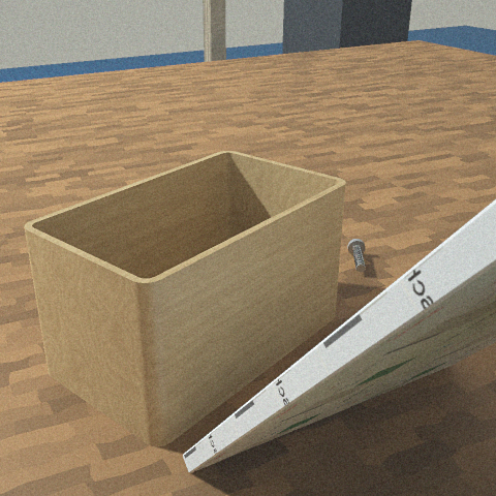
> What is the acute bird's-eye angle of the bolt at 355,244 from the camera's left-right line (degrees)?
Roughly 86°
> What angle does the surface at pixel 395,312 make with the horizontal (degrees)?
Roughly 90°
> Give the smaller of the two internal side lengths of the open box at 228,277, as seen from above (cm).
Roughly 6.6 cm
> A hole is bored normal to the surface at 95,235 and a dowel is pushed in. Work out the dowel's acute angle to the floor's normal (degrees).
Roughly 90°
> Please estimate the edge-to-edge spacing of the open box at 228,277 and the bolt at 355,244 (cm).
Roughly 3.7 cm
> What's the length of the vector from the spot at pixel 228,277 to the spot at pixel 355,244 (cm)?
Roughly 14.9 cm
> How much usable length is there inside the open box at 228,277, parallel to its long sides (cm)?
Roughly 11.5 cm
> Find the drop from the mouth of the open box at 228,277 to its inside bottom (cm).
Roughly 6.5 cm
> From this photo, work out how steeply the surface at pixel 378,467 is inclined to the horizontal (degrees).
Roughly 0°
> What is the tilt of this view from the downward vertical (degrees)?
Roughly 63°
